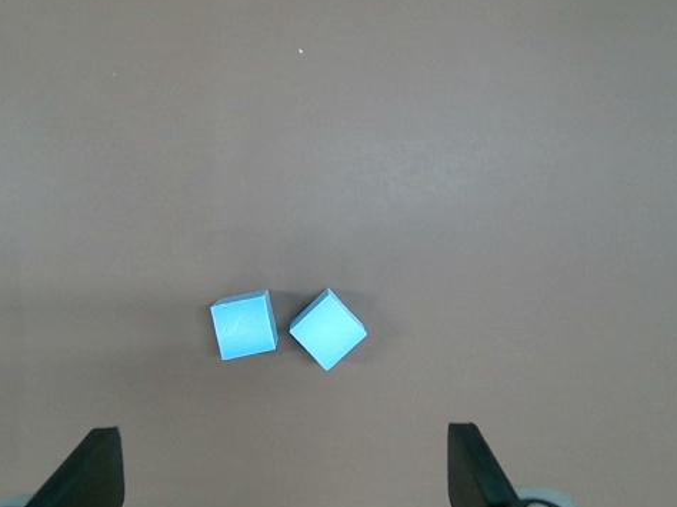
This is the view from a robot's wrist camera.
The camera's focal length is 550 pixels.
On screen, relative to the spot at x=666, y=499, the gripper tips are higher.
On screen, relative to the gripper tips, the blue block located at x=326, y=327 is higher.
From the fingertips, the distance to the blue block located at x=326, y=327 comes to 44 cm.
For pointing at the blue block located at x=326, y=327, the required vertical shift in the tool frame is down.
